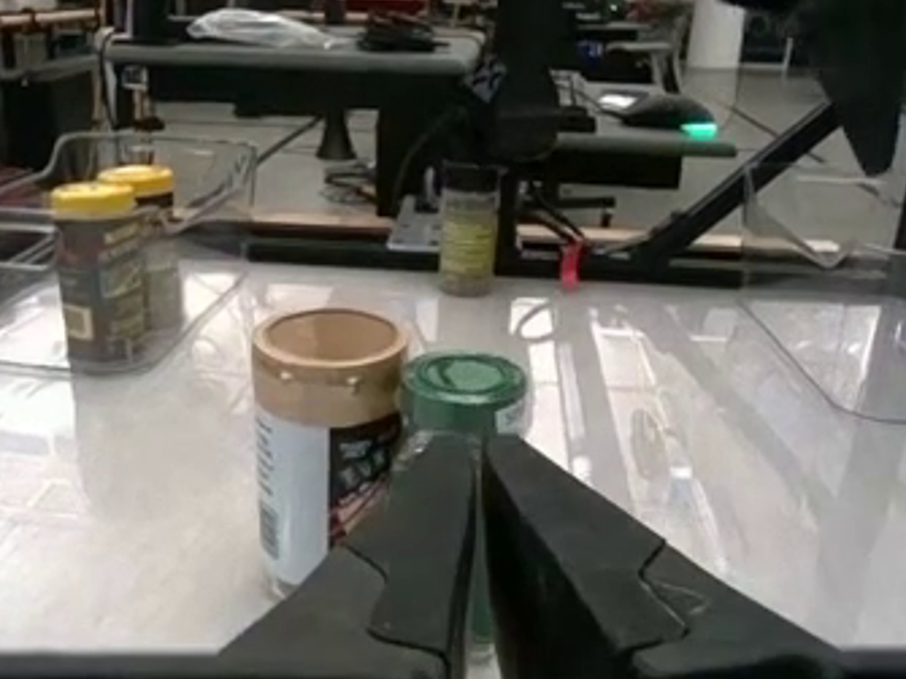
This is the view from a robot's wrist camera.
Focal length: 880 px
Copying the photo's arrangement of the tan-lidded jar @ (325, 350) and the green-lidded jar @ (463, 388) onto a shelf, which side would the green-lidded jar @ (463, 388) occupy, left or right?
Right.
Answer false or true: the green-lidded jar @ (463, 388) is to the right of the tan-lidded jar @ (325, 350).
True.
